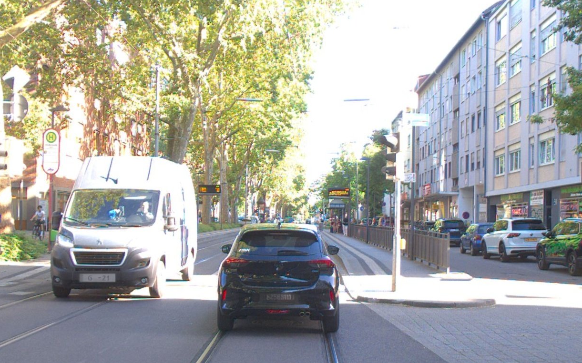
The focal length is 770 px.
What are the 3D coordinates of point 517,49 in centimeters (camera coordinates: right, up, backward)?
(1355, 751, -4633)

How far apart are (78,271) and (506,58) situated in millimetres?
39390

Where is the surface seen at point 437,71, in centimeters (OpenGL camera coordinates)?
(1412, 1007, -7446)

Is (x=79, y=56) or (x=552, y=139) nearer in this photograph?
(x=552, y=139)

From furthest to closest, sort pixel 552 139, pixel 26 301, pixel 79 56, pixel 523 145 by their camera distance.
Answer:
pixel 79 56 > pixel 523 145 > pixel 552 139 > pixel 26 301

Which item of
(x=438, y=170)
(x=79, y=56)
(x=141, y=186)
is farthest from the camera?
(x=438, y=170)

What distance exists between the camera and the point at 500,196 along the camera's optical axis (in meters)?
49.7

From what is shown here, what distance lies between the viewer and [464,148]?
61.6 meters

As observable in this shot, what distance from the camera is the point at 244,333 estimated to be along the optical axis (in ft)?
33.6

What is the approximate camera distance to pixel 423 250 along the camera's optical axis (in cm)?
2355

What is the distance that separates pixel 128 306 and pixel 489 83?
43666mm

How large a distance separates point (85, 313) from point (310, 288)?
4.19 meters

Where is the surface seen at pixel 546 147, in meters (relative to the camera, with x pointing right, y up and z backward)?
(13.39, 1.69, -40.41)

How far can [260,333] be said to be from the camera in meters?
10.3

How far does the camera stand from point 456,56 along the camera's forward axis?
64855 mm

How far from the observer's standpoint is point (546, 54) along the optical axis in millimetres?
40660

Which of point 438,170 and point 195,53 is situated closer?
point 195,53

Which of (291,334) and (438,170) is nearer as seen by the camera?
(291,334)

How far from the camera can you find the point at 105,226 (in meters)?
14.5

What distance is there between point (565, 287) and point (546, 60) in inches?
1015

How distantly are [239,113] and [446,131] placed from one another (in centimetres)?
2017

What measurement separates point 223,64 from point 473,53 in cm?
1901

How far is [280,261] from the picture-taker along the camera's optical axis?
392 inches
